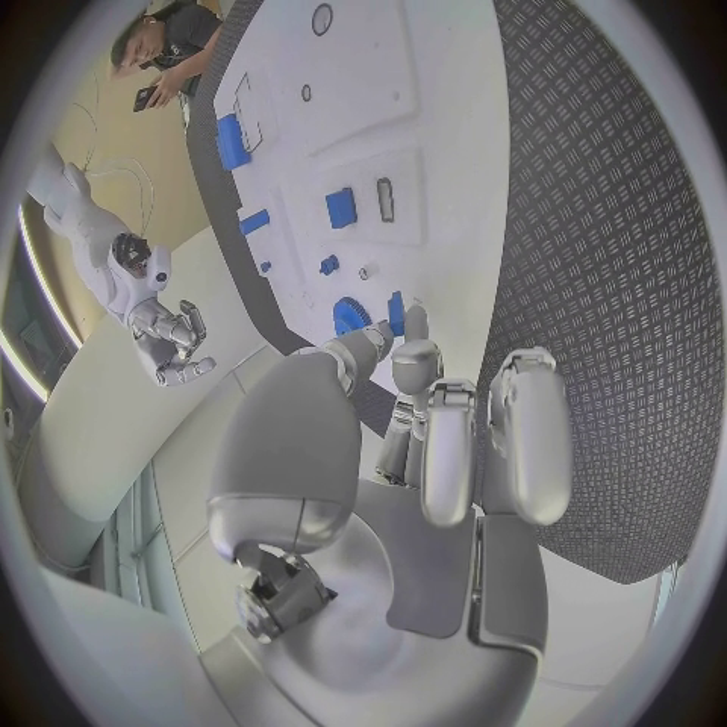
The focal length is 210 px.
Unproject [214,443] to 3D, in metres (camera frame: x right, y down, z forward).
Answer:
(-0.980, 0.390, 1.082)

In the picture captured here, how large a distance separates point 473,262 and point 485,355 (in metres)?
0.063

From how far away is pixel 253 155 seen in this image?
181 millimetres

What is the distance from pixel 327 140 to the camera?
11.6cm

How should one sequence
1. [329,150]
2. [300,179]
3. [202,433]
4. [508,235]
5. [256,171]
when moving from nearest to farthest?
[508,235]
[329,150]
[300,179]
[256,171]
[202,433]

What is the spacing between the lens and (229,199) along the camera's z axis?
0.297 meters

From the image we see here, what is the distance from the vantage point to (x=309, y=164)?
142 mm

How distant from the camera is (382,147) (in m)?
0.100

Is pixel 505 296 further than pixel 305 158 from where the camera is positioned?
No

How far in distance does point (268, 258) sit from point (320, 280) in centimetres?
11.0

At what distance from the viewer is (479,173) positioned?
0.079 meters

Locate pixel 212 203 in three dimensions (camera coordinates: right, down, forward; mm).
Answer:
(-381, -325, 365)

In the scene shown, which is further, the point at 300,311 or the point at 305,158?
the point at 300,311

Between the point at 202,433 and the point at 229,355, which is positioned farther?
the point at 229,355

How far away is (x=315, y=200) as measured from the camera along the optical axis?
16.2cm

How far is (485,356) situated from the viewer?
0.482 feet

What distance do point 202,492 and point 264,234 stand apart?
4.230 feet

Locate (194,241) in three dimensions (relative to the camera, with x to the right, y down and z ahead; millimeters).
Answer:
(-1134, -664, 981)

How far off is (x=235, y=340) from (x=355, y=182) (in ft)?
5.381

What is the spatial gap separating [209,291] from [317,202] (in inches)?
58.22

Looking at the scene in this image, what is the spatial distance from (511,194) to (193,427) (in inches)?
68.62

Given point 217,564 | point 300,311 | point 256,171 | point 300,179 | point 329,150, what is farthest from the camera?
point 217,564

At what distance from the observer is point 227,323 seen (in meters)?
1.331
